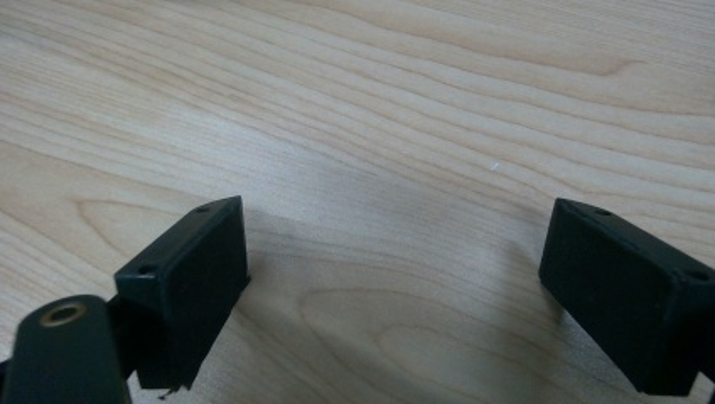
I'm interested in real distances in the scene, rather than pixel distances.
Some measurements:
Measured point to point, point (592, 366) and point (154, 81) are sixteen centimetres apart.
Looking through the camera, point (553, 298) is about ten centimetres away.
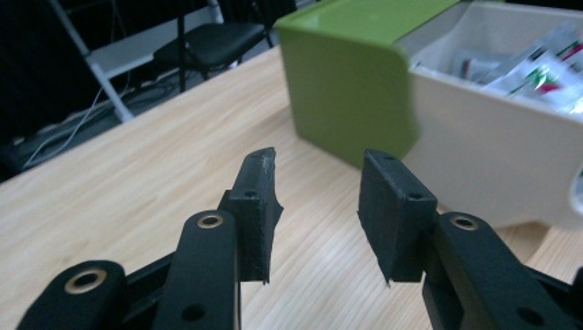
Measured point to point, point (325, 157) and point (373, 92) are eleven centimetres apart.
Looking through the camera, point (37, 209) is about thirty-three centimetres away.
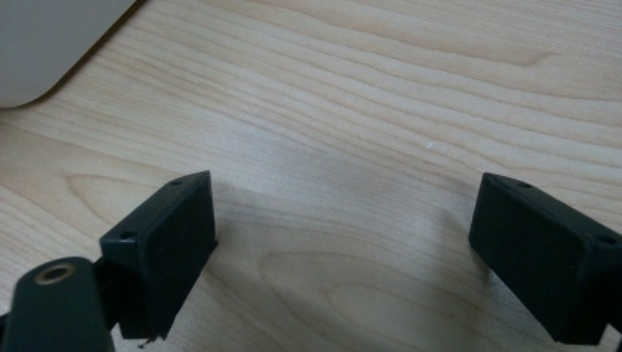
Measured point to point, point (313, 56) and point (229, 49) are four centimetres apart.
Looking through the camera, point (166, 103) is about thirteen centimetres away.
